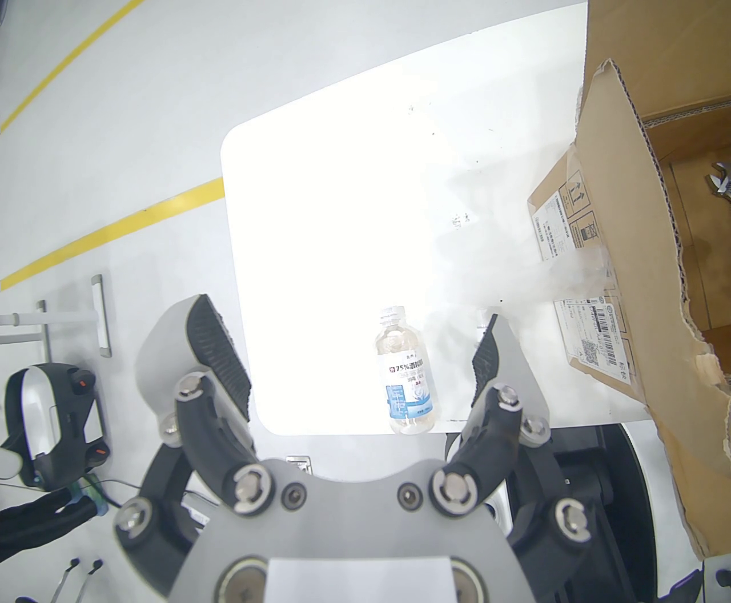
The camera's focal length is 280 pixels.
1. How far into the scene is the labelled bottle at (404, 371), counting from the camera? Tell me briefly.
About 14.6 in from the camera.
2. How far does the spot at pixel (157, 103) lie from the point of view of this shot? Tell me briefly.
About 56.7 in.
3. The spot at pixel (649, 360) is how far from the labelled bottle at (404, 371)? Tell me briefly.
About 9.6 in apart.
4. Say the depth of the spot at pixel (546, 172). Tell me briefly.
Estimated at 14.4 in.
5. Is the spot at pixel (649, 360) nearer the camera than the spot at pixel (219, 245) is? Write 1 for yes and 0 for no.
1
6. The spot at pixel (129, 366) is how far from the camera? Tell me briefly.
Maybe 58.2 in.
